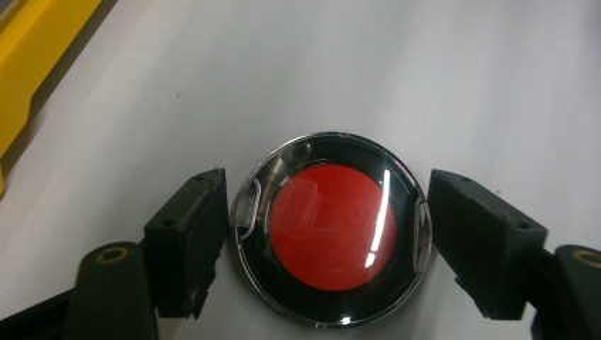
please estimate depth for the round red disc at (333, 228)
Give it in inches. Estimated at 3.9 inches.
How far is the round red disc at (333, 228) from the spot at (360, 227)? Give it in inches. Just about 0.3 inches.
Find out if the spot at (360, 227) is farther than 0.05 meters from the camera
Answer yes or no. Yes.
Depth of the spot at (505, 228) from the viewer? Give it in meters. 0.064 meters from the camera.
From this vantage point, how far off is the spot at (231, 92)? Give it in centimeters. Depth: 12.6 centimeters.
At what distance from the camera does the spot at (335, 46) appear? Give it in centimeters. Roughly 13.3 centimeters.
